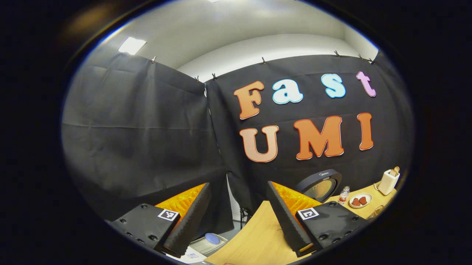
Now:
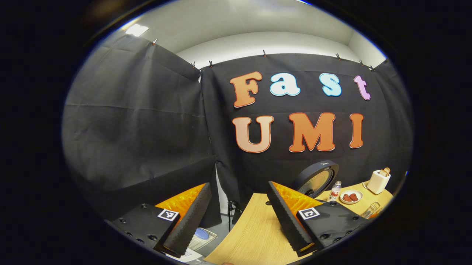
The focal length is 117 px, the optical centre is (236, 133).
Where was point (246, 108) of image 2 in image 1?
[251, 119]
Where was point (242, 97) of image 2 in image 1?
[246, 108]
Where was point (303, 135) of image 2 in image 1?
[309, 142]
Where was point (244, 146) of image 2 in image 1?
[253, 156]
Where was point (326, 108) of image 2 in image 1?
[331, 111]
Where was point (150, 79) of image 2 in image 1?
[156, 99]
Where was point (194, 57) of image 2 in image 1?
[198, 71]
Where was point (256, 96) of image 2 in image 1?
[260, 106]
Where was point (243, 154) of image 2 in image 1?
[252, 164]
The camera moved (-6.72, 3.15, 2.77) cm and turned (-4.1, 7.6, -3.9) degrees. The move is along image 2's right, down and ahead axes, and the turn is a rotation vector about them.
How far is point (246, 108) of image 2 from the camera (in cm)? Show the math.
Match in image 1: (251, 119)
Lens distortion: small
Without the rotation = (251, 119) rotated by (4.1, -7.6, 3.9) degrees = (237, 111)
Disparity in x = 237 − 246 = -9 px, too small to triangulate
Estimated depth ≈ 91.7 cm
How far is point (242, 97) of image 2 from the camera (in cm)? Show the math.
Match in image 1: (246, 108)
Lens distortion: too large to triangulate
Estimated depth ≈ 92.9 cm
